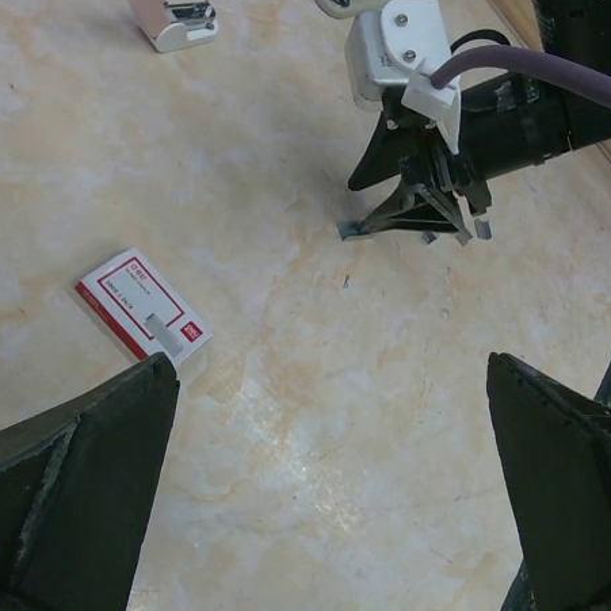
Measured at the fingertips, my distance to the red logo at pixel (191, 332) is 16.8 cm.
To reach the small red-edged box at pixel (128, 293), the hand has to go left.
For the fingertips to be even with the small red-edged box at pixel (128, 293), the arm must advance 10.5 cm.
